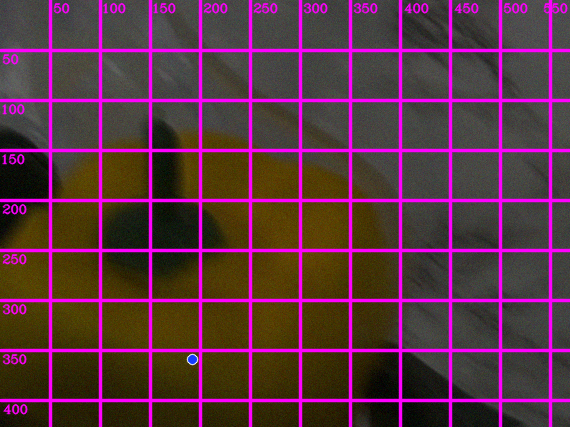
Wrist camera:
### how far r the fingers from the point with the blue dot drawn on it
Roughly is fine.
5 centimetres

